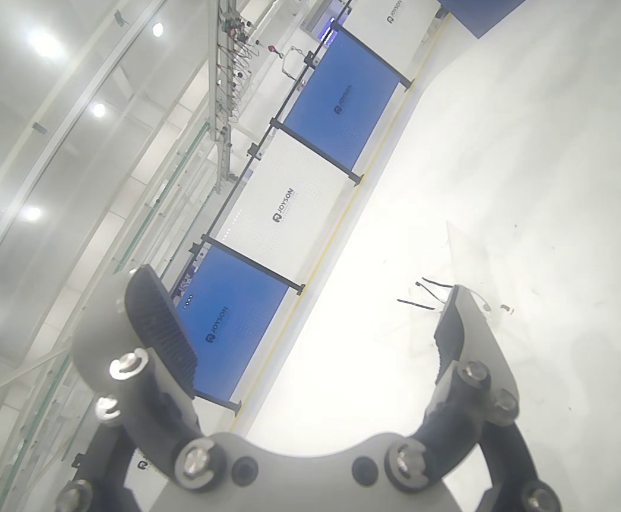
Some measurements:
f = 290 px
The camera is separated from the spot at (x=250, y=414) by 8.4 ft.
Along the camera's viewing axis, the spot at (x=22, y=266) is 13.8 ft out.
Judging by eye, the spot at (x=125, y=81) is 14.8 ft from the camera.
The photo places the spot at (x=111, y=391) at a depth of 0.2 ft.
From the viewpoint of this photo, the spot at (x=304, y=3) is 18.3 ft away.
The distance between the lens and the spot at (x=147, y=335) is 0.3 ft.
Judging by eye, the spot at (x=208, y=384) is 9.5 ft from the camera.
